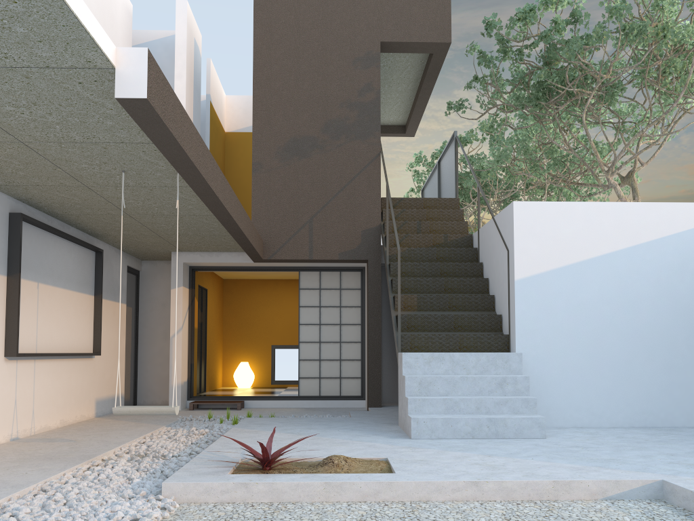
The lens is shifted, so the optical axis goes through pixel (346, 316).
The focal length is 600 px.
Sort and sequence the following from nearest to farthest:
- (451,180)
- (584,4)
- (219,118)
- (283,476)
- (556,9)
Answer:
(283,476)
(556,9)
(451,180)
(219,118)
(584,4)

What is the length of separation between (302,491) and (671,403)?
429cm

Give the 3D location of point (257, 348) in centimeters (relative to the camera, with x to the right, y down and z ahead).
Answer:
(-171, 60, 1142)

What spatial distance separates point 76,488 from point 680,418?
5.45m

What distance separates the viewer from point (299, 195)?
8.10 metres

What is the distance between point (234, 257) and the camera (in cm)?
834

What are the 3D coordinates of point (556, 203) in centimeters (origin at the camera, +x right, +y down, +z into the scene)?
(211, -114, 601)

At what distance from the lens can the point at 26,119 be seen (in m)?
3.57

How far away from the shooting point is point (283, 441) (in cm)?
492

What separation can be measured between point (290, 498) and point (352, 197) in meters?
5.42

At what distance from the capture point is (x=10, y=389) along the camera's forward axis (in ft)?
17.6

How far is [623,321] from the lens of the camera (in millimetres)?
5955

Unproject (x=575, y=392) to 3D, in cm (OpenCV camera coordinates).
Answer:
(225, 74, 590)

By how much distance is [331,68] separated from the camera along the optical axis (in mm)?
8211

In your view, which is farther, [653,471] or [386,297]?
[386,297]

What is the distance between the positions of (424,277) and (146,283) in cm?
444

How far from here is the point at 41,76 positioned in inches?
119

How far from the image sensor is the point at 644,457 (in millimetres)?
4189

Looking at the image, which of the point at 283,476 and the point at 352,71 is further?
the point at 352,71

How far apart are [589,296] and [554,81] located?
309 centimetres

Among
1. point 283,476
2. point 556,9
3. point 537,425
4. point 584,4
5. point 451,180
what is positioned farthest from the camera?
point 584,4

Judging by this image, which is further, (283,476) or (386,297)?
(386,297)

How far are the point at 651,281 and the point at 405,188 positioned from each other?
1513 centimetres
